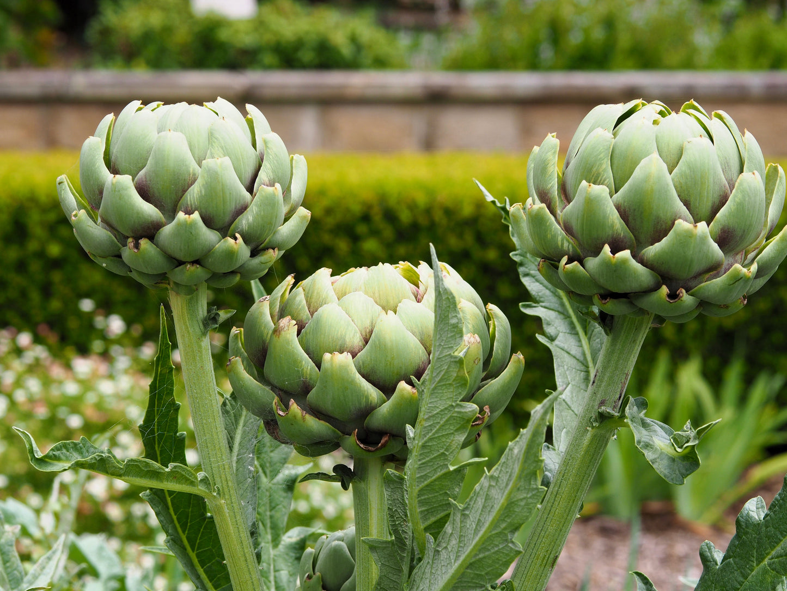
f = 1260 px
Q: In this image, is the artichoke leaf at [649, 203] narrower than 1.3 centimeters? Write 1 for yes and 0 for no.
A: 0
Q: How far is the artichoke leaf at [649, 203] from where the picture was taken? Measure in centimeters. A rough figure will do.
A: around 46 centimeters
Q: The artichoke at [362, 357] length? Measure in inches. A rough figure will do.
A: around 4 inches
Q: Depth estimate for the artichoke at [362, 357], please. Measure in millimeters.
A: around 473 millimeters
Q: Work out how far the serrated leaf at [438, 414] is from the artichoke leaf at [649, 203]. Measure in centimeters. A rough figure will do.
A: around 11 centimeters
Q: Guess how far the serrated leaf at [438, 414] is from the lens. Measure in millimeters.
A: around 454 millimeters
